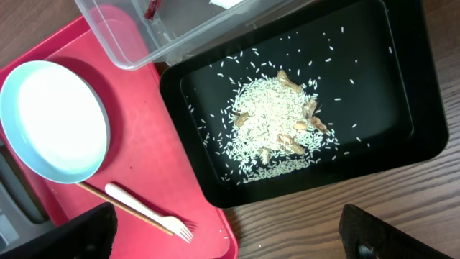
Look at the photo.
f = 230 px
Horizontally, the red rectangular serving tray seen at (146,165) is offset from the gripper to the left.
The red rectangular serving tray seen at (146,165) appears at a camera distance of 34.6 centimetres.
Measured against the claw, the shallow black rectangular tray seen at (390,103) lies right.
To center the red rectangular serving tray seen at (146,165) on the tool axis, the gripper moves 12.3 centimetres to the left and 12.1 centimetres down.
